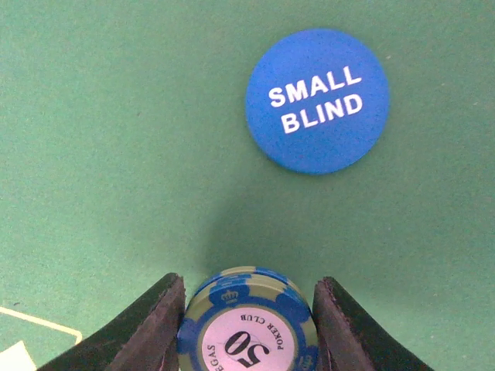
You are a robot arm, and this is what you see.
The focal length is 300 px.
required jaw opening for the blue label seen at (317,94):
0.049 m
